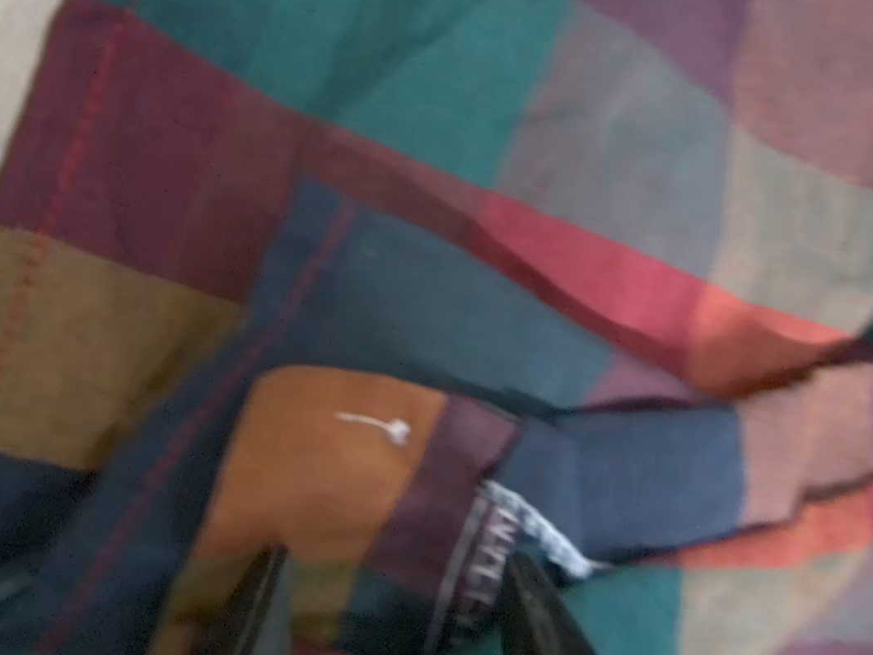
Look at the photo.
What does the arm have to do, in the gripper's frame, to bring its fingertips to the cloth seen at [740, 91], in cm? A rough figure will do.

8 centimeters right, 7 centimeters up, 6 centimeters forward

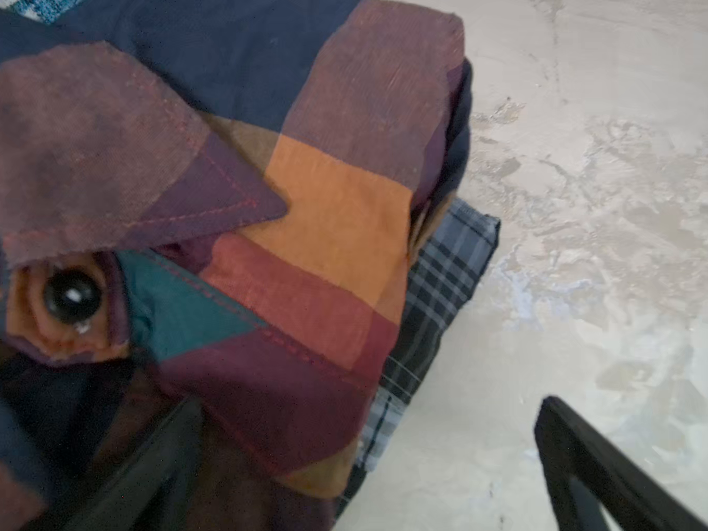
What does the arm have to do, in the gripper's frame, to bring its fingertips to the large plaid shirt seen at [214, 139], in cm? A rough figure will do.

5 centimeters left, 6 centimeters up, 5 centimeters forward

